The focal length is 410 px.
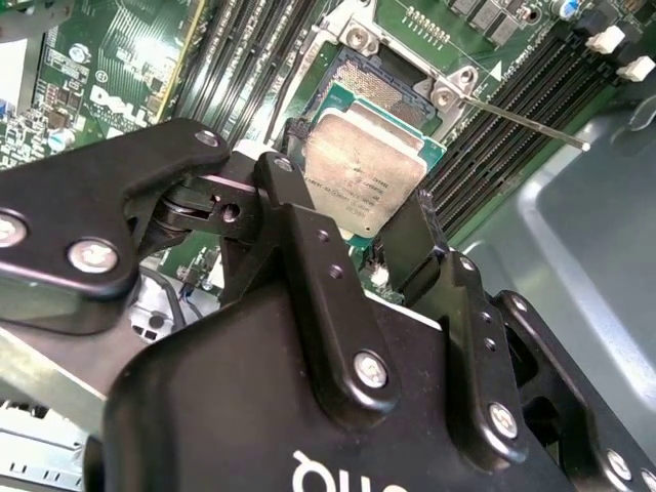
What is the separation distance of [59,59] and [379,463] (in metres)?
0.209

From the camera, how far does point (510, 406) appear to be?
0.253ft

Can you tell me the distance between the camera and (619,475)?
80mm

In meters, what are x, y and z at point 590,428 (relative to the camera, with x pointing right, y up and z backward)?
(0.059, -0.041, -0.089)

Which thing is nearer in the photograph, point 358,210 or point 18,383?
point 18,383

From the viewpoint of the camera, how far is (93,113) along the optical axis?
19.4 centimetres

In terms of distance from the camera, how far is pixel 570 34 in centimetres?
15.8

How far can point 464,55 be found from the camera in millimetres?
177

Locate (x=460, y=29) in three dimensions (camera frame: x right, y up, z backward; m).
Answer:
(0.057, 0.091, -0.170)

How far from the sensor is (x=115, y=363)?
62 mm

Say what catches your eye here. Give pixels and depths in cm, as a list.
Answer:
- thin lever (523, 122): 14.6 cm

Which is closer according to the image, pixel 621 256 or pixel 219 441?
pixel 219 441

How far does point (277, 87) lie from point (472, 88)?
89 millimetres

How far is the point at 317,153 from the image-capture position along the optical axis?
0.466ft

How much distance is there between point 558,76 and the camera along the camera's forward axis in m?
0.179

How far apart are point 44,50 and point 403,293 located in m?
0.186

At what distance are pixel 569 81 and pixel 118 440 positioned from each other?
210mm

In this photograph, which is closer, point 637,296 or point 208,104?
point 637,296
